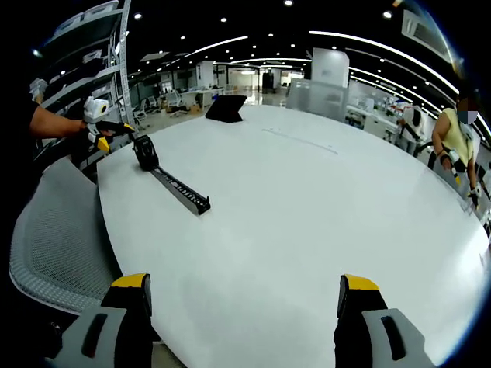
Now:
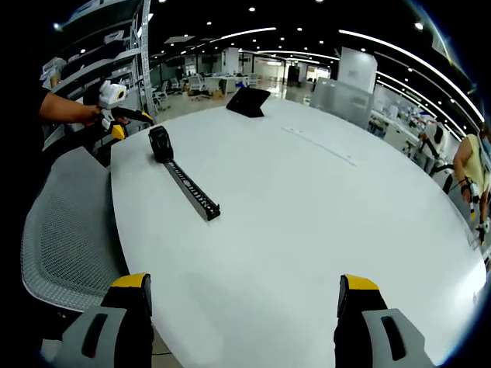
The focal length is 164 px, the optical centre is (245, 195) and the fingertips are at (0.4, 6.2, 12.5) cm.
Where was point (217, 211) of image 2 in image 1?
[207, 204]
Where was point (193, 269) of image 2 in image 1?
[188, 263]
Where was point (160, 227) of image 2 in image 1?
[151, 227]
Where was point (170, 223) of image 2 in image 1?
[160, 222]
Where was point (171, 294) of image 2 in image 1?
[168, 292]
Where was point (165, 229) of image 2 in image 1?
[156, 228]
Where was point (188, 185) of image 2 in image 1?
[176, 185]
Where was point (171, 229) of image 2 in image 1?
[162, 228]
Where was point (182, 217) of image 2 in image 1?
[173, 215]
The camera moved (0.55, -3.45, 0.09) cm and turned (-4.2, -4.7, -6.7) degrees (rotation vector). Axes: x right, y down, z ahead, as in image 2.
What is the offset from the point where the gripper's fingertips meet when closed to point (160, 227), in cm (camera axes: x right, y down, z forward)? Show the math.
Match in image 1: (151, 227)
Lens distortion: significant, but it mostly cancels in the depth
With the camera's turn undone = (151, 227) rotated by (4.2, 4.7, 6.7) degrees = (167, 204)
Shift in y = 204 - 227 = -23 px
Pixels from centre = 204 - 195 = 9 px
Depth = (focal length * move down - pixels from centre * move ahead) / shift = (164 * (-3.45) - 9 * 0.09) / (-23) = (-565.8 - 0.81) / (-23) = -566.61 / (-23) = 24.6 cm
Right of the camera ≈ -14.3 cm
Down from the camera ≈ 5.4 cm
Offset = (right, down, depth) - fingertips = (-14.3, 5.4, 24.6) - (0.4, 6.2, 12.5) = (-14.7, -0.8, 12.1) cm
Between the fingers? no
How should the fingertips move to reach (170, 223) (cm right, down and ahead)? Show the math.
Match in image 1: (160, 222)
Lens distortion: significant, but it mostly cancels in the depth
With the camera's turn undone = (160, 222) rotated by (4.2, 4.7, 6.7) degrees = (175, 200)
Shift in y = 200 - 223 = -23 px
Pixels from centre = 200 - 195 = 5 px
Depth = (focal length * move down - pixels from centre * move ahead) / shift = (164 * (-3.45) - 5 * 0.09) / (-23) = (-565.8 - 0.45) / (-23) = -566.25 / (-23) = 24.6 cm
Right of the camera ≈ -12.3 cm
Down from the camera ≈ 4.6 cm
Offset = (right, down, depth) - fingertips = (-12.3, 4.6, 24.6) - (0.4, 6.2, 12.5) = (-12.7, -1.6, 12.1) cm
Between the fingers? no
